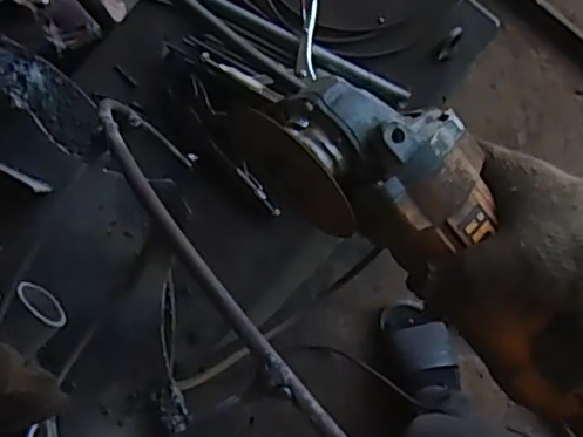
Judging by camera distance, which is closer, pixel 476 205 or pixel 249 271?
pixel 476 205

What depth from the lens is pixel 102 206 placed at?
1.349 feet

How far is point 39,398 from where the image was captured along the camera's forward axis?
0.281 m

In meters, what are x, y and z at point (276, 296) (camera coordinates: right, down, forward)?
(-0.026, 0.135, 1.184)

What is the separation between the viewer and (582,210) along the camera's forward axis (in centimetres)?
34.7

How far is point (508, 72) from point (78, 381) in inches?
40.38

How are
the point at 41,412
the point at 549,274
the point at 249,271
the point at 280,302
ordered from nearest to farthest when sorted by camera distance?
the point at 41,412
the point at 549,274
the point at 249,271
the point at 280,302

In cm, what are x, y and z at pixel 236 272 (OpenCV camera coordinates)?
(-5.8, 5.6, 72.3)

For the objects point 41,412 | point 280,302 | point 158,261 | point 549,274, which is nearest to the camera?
point 41,412

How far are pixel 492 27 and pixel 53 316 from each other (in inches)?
20.45

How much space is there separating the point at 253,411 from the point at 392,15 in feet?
2.492

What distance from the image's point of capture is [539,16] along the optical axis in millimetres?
1180

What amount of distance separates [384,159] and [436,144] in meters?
0.029

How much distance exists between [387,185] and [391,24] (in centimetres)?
43.1

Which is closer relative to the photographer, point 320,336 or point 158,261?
point 158,261

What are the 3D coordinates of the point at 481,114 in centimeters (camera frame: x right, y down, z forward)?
(34.5, -18.9, 123.7)

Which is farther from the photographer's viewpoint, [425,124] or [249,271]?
[249,271]

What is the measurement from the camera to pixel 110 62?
771 mm

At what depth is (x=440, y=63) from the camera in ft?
2.334

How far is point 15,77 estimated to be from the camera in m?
0.439

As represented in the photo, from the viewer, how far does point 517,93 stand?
1212 mm

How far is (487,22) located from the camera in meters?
0.695

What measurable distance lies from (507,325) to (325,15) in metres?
0.461
